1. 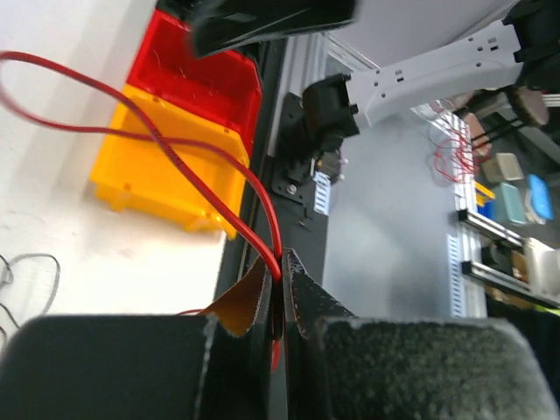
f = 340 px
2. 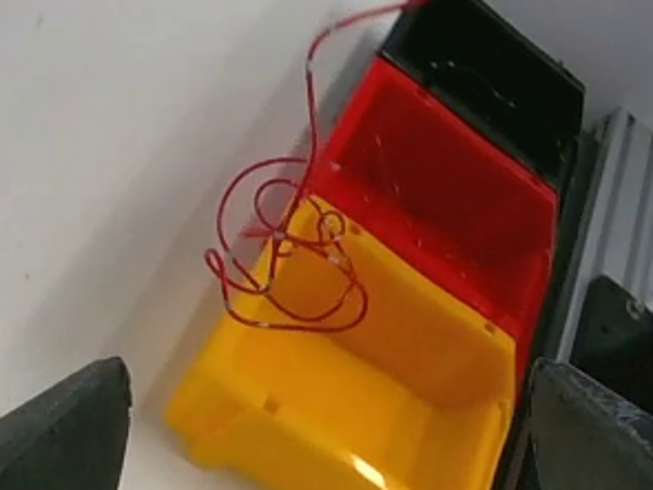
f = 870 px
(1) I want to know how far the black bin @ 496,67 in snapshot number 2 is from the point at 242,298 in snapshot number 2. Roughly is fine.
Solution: The 3D distance between the black bin @ 496,67 in snapshot number 2 and the point at 242,298 in snapshot number 2 comes to 31 cm.
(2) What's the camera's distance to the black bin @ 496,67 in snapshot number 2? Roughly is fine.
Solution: The depth of the black bin @ 496,67 in snapshot number 2 is 61 cm.
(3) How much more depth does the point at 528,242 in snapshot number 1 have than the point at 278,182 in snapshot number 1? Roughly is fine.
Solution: The offset in depth of the point at 528,242 in snapshot number 1 relative to the point at 278,182 in snapshot number 1 is 31 cm.
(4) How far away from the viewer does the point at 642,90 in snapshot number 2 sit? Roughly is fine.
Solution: The estimated depth of the point at 642,90 in snapshot number 2 from the camera is 76 cm.
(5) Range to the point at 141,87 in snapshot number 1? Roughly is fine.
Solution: The point at 141,87 in snapshot number 1 lies at roughly 38 cm from the camera.
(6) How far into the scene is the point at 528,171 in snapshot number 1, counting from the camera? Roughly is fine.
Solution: The point at 528,171 in snapshot number 1 is at a depth of 351 cm.
